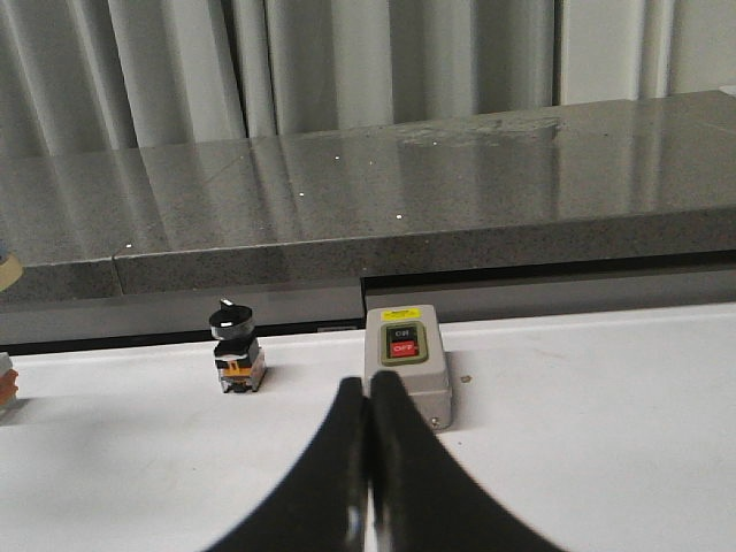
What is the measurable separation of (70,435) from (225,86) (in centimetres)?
76.3

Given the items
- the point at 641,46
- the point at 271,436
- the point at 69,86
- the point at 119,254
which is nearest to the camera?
the point at 271,436

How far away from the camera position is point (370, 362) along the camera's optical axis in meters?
0.400

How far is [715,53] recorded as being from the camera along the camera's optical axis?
40.08 inches

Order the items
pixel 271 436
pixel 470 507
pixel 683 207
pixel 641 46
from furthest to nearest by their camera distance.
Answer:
pixel 641 46, pixel 683 207, pixel 271 436, pixel 470 507

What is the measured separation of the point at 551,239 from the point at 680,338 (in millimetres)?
132

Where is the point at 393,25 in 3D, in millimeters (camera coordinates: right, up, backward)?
(54, 428, -1031)

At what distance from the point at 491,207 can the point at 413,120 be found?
0.636 metres

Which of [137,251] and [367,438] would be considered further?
[137,251]

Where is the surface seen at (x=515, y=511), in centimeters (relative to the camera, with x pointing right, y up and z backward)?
(8.8, -14.5, -33.3)

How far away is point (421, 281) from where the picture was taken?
1.754 feet

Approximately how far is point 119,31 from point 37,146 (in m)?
0.313

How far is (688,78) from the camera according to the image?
3.400ft

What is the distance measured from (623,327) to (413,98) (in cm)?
73.8

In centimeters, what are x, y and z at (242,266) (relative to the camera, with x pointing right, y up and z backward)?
(-11.2, -0.3, -52.0)

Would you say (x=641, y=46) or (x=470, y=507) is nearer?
(x=470, y=507)

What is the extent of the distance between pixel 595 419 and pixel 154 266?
39.0 centimetres

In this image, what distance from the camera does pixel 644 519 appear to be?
0.318 m

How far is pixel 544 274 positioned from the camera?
1.724 ft

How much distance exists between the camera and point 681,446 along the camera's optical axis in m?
0.365

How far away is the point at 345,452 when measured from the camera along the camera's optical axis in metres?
0.083

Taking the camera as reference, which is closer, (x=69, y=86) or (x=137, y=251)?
(x=137, y=251)

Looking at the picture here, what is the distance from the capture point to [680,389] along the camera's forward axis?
0.417 m
